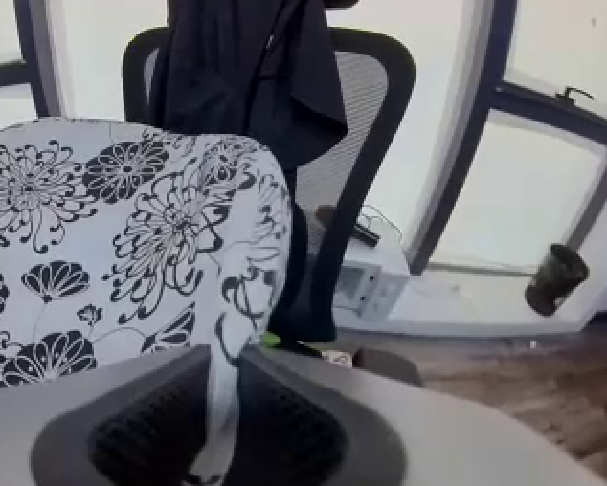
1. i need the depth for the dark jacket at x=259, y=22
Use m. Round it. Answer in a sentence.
I'd say 0.37 m.
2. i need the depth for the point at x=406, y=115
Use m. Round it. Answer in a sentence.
I'd say 0.98 m.
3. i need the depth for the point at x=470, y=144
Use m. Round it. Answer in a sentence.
I'd say 0.96 m.
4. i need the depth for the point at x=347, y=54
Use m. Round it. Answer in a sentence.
I'd say 0.40 m.
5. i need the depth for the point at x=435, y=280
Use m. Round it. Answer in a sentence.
I'd say 1.33 m.
